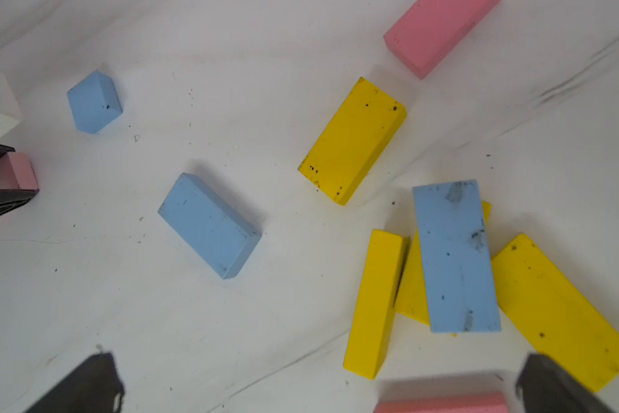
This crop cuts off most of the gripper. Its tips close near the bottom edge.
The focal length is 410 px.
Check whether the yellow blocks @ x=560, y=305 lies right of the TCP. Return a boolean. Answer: true
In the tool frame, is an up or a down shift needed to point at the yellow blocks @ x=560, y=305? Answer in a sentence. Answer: You'd move down.
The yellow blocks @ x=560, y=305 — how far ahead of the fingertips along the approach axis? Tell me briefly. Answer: The yellow blocks @ x=560, y=305: 2.8 inches.
